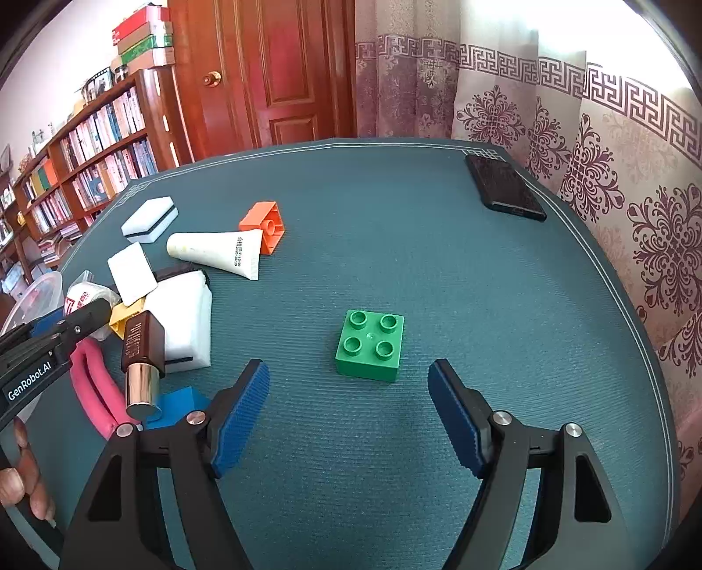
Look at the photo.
- Which is farther out, point (481, 239) or the green brick at (371, 344)? Reply in plain English.
- Point (481, 239) is more distant.
- Check whether the distance from the camera to the phone at (505, 187) exceeds 20 cm.
- yep
- Given 41 cm, is point (291, 126) nearer the camera than that?
- nope
- If you measured from the camera, how much farther would point (504, 199) be than point (222, 485)? Reply in plain English.
- Estimated 14.2 cm.
- How far back is point (525, 109) relative to point (227, 446), as seen by the camera? Reply in plain English.
- 24.3 cm.
- Work out how far point (250, 108) is from the camera's viewpoint. Reply in plain English.
- 84.5 cm.
- Taking depth into account, what's the distance between the phone at (505, 187) and point (504, 199)? Reply in plain English.
- Looks like 3.6 cm.
